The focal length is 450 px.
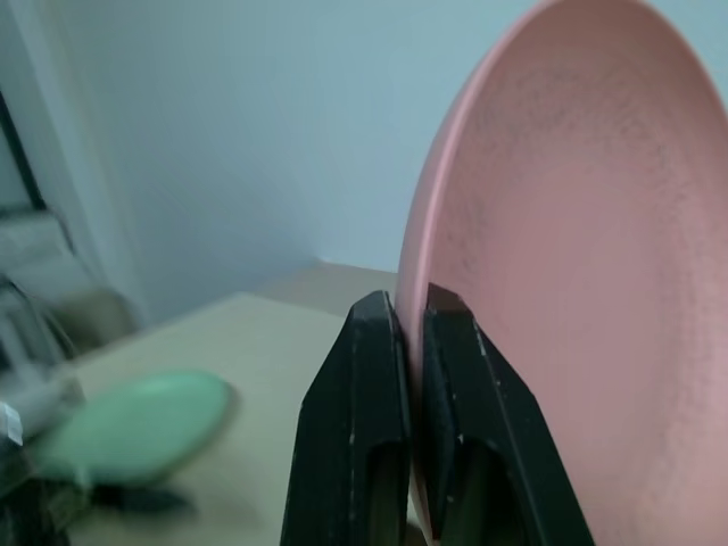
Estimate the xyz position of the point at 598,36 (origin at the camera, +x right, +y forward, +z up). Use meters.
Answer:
(0.072, 0.133, 0.071)

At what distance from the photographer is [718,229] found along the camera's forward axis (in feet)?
0.57

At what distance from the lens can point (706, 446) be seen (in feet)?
0.54

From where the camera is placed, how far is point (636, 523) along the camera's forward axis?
142 millimetres

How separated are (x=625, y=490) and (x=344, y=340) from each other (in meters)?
0.13

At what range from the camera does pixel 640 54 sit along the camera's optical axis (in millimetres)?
144

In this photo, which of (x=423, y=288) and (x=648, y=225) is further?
(x=648, y=225)

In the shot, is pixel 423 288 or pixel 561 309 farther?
pixel 561 309

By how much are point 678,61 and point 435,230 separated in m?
0.13

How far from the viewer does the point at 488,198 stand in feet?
0.40

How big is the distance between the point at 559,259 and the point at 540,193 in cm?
2.2

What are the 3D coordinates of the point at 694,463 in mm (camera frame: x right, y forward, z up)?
(122, 161, -69)

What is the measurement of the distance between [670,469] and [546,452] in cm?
13.9

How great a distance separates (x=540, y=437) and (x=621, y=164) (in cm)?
13.7

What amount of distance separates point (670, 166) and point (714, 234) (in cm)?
3.4

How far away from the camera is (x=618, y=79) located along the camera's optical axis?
14.7 centimetres

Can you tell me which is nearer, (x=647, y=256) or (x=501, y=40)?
(x=501, y=40)

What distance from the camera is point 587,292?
5.91 inches

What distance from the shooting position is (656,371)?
0.561 feet

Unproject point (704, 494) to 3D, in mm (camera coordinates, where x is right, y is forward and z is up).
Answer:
(121, 155, -78)

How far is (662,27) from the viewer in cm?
13.6
